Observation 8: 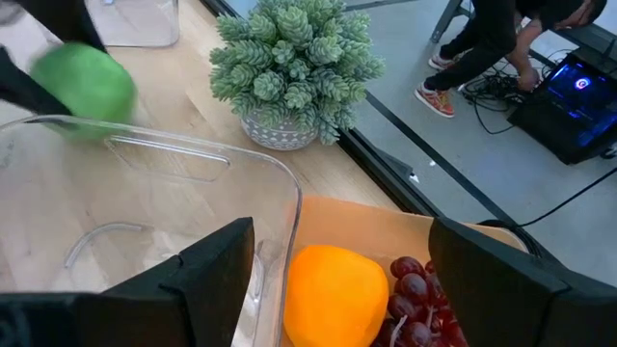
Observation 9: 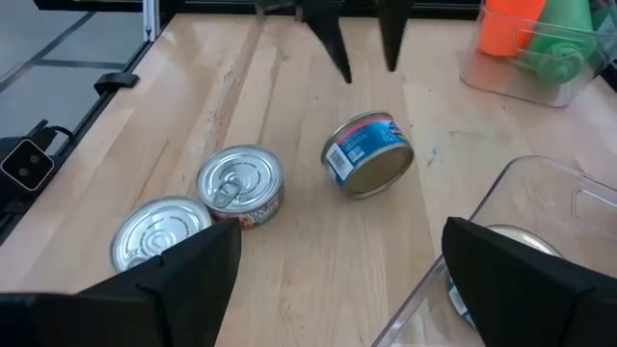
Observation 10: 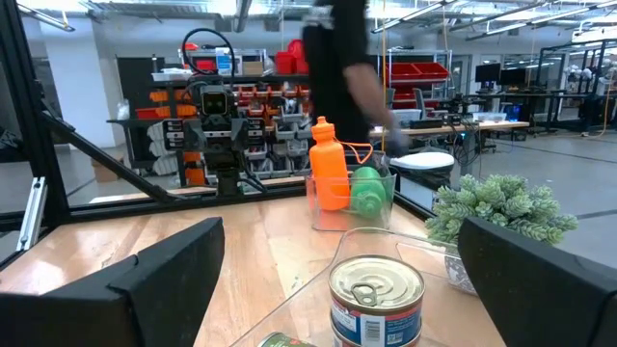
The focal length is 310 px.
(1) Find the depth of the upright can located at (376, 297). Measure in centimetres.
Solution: 25.5
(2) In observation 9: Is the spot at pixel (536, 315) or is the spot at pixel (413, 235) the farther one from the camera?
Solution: spot at pixel (413, 235)
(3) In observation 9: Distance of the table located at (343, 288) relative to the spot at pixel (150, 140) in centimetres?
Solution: 29.3
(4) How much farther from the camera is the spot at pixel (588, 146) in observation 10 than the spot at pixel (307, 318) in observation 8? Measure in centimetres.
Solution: 453.8
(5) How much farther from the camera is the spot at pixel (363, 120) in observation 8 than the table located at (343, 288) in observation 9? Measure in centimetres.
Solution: 143.4
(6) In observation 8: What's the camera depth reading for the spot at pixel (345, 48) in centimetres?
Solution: 24.9
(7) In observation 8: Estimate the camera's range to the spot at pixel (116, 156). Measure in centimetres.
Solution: 29.3
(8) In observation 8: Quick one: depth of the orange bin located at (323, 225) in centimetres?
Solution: 24.7
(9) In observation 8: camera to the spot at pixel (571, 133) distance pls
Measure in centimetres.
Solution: 178.3
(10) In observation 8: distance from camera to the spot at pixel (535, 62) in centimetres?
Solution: 206.4
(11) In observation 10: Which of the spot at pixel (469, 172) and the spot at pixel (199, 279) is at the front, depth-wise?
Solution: spot at pixel (199, 279)
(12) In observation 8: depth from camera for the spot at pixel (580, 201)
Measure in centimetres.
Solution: 165.7
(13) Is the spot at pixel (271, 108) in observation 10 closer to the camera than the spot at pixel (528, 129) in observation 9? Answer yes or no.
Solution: No
